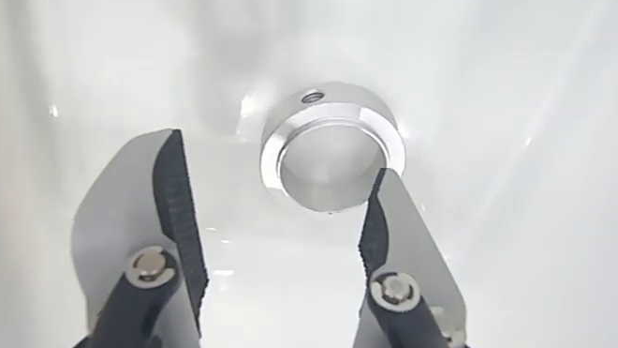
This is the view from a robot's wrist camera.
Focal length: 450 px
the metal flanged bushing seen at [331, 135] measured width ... 48 mm
